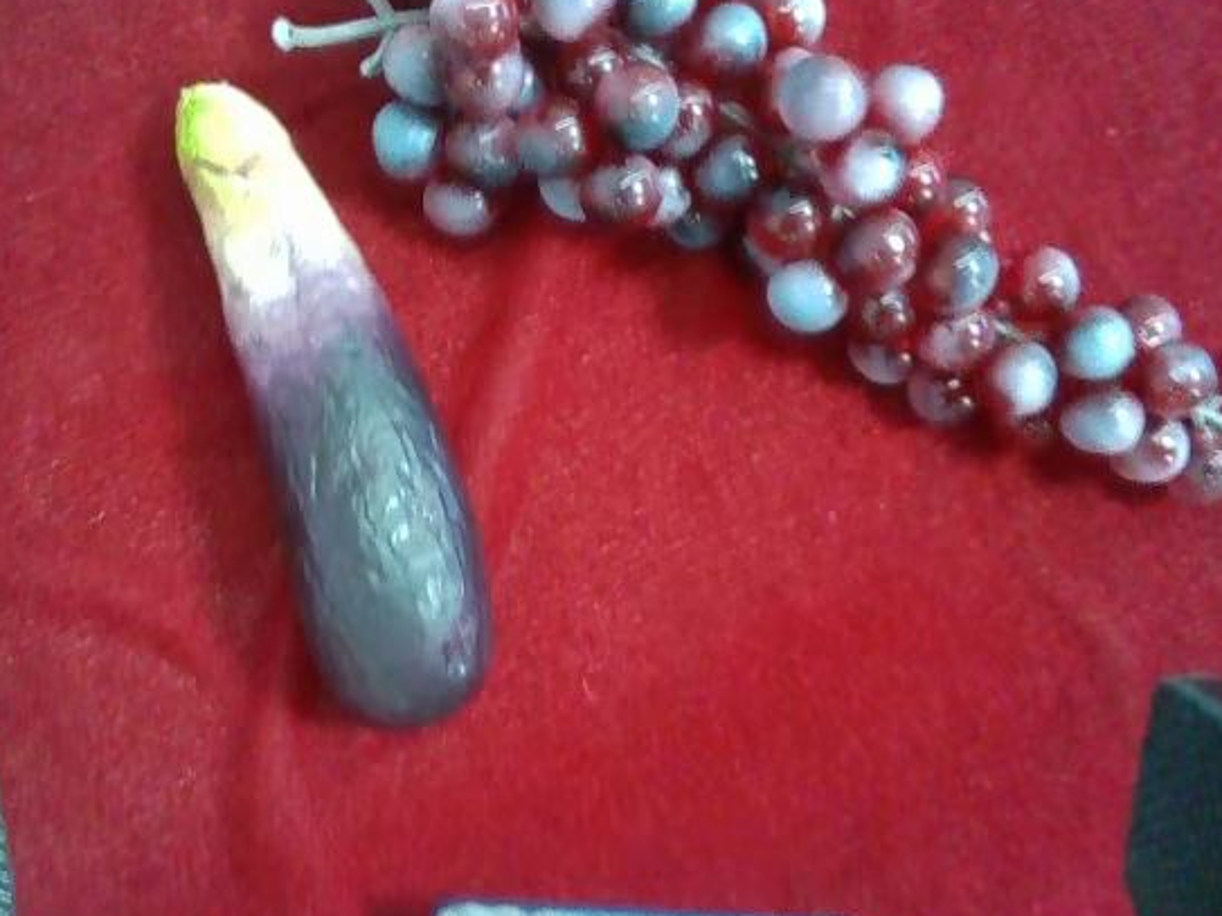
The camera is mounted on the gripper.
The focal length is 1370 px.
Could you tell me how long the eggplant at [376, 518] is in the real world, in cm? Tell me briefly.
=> In the real world, the longest dimension of the eggplant at [376, 518] is about 14.6cm.
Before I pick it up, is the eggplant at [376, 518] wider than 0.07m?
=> No
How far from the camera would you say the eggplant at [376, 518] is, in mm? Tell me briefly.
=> The distance between the lens and the eggplant at [376, 518] is 291mm.
